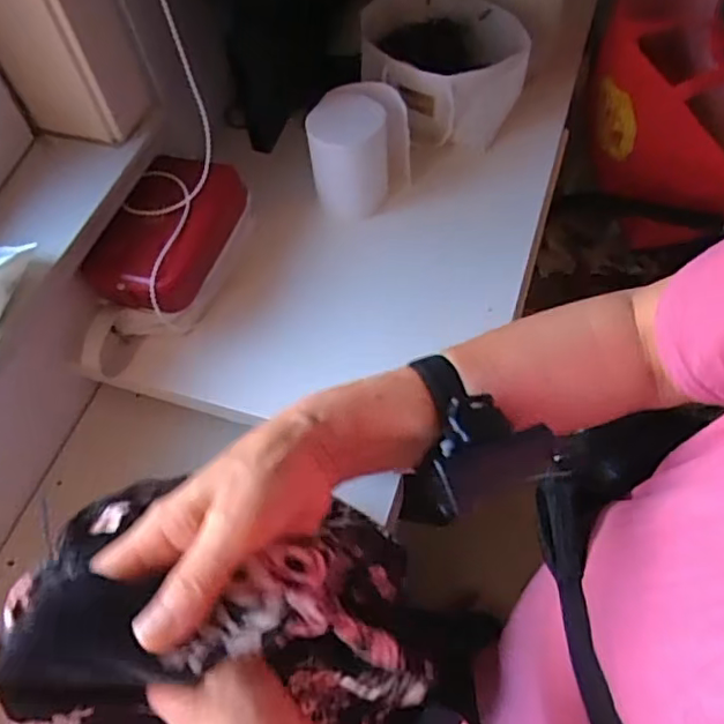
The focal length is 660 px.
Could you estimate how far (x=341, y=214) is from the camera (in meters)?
0.83

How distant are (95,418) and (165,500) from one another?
522mm

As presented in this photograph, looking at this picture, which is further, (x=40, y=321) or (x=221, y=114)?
(x=221, y=114)

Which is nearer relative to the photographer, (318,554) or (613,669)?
(318,554)

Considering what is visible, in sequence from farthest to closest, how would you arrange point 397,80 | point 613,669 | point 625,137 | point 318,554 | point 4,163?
point 625,137, point 397,80, point 4,163, point 613,669, point 318,554

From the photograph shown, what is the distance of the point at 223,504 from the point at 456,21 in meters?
0.79

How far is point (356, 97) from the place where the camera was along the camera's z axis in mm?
761

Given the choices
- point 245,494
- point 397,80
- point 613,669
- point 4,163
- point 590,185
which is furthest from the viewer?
point 590,185

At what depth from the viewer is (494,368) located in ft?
1.22

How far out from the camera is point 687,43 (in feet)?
2.93

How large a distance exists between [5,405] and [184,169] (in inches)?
13.24

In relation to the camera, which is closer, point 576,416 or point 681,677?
point 681,677

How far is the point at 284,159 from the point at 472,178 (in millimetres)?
285

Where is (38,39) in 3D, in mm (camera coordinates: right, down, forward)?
(-321, -323, 652)

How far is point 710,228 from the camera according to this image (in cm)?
109.6

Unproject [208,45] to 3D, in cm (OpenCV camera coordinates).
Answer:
(-20.5, -42.7, 87.6)

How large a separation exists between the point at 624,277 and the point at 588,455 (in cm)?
88.3

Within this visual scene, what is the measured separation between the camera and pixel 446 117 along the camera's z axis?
0.85 m

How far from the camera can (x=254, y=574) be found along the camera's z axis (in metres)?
0.31

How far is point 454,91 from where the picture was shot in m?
0.82

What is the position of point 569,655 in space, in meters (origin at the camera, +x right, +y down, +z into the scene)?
(0.133, 0.186, 0.424)

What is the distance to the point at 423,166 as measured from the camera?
91.5cm

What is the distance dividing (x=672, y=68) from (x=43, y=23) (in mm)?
802
